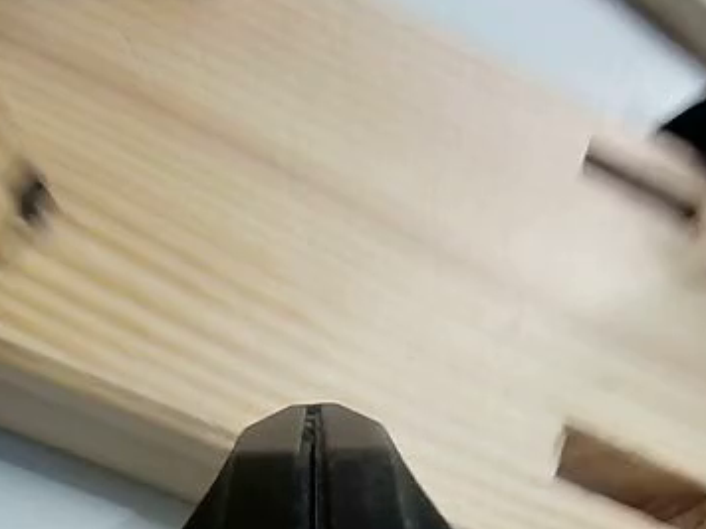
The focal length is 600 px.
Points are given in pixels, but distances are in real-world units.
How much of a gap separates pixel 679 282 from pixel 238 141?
0.365ft

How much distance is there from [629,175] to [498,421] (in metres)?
0.098

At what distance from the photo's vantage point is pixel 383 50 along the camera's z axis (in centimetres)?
16.9

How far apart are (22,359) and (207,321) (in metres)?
0.030

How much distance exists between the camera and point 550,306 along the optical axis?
13.7 centimetres

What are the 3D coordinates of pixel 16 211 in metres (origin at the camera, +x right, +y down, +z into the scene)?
(-0.057, -0.009, 0.100)

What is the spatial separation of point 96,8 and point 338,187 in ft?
0.214

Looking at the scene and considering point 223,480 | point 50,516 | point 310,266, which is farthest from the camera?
point 310,266

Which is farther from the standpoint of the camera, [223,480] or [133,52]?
[133,52]

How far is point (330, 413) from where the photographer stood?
90 mm

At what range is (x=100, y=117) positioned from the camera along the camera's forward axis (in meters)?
0.118

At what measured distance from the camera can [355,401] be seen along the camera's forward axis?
0.102 metres

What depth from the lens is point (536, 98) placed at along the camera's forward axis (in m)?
0.182

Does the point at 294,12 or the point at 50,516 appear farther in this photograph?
the point at 294,12

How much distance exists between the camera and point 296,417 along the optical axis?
8.8 cm

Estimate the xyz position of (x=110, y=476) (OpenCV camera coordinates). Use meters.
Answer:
(-0.045, 0.038, 0.102)

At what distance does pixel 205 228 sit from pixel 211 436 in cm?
3.9

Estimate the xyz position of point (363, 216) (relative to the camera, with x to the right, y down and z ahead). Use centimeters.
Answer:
(0.2, -0.9, 12.7)

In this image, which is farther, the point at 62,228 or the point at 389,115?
the point at 389,115

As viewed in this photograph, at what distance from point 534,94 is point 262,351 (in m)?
0.119

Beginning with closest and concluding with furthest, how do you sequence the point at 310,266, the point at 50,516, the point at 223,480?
the point at 223,480 → the point at 50,516 → the point at 310,266

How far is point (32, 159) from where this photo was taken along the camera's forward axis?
10.7 centimetres

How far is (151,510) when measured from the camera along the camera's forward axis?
0.101 metres
